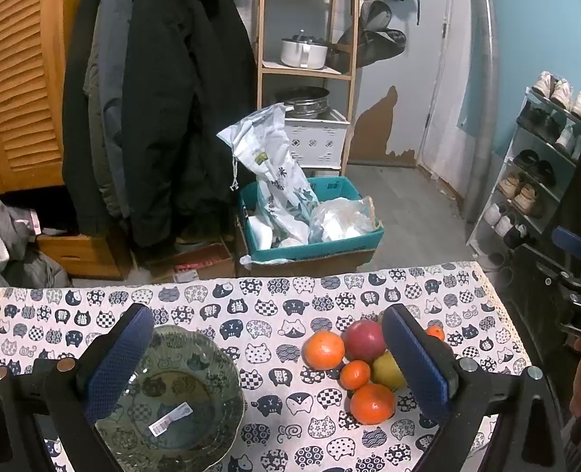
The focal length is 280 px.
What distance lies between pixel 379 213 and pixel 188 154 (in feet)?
3.553

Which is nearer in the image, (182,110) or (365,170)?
(182,110)

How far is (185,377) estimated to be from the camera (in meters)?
0.372

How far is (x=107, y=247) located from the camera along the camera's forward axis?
778 millimetres

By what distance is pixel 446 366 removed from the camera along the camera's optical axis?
72mm

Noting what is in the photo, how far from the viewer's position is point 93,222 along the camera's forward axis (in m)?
0.603

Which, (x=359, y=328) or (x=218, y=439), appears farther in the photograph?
(x=359, y=328)

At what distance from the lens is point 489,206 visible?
1.117 metres

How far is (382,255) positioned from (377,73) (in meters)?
1.126

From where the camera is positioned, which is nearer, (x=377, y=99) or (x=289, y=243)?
(x=289, y=243)

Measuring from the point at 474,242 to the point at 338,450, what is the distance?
136.0cm

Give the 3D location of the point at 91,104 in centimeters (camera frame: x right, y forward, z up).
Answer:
(-43.1, 44.0, 28.8)

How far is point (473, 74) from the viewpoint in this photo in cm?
126.2

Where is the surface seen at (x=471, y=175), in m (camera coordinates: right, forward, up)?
(1.106, 1.397, 0.348)

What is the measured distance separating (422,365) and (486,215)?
141.9 centimetres

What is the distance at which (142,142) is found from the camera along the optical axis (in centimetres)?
49.1

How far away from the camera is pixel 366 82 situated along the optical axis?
58.67 inches

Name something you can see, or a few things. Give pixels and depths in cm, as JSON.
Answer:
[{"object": "bowl", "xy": [173, 408], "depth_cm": 32.8}, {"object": "tablecloth", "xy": [250, 304], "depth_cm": 47.5}]
